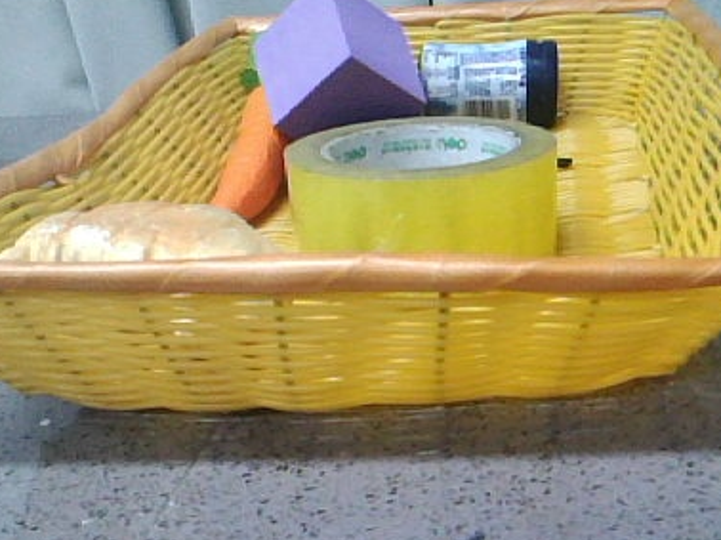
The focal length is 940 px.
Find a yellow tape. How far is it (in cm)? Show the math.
Position in the image: (422, 186)
Edge pixels: (288, 181), (555, 188)
Size in pixels = sqrt((555 - 288)**2 + (188 - 181)**2) = 267 px
True size ~ 10.4 cm
Distance from the camera = focal length * true size / size in pixels = 940 * 10.4 / 267 = 36.6 cm
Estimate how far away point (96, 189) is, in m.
0.405
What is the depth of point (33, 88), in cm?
76.9
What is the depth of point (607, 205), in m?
0.447
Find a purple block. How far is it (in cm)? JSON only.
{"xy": [340, 56], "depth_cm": 45.9}
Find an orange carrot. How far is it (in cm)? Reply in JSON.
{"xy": [250, 157], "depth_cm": 47.0}
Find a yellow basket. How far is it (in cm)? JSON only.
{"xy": [332, 348], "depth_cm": 28.2}
